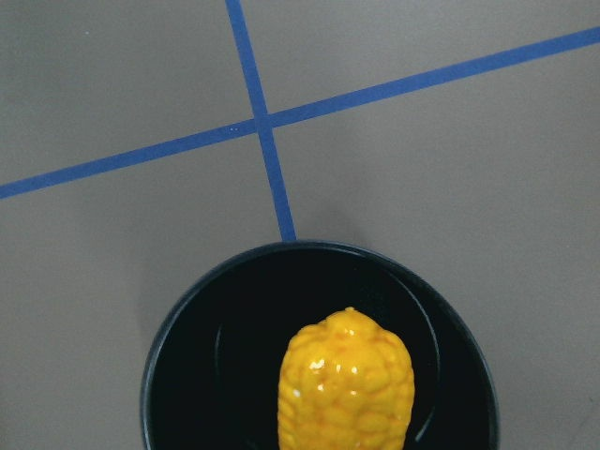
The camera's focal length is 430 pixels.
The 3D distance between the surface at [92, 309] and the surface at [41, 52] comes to 194 millimetres.
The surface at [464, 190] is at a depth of 281 millimetres.
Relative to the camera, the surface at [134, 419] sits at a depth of 310 millimetres.
